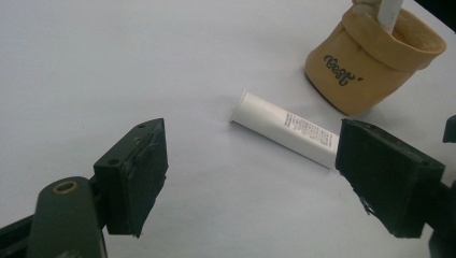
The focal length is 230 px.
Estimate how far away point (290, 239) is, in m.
0.142
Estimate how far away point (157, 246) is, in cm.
12.3
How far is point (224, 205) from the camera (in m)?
0.144
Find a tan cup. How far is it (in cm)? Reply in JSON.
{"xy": [365, 61], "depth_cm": 18.5}
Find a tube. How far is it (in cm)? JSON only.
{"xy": [309, 140], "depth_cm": 16.7}
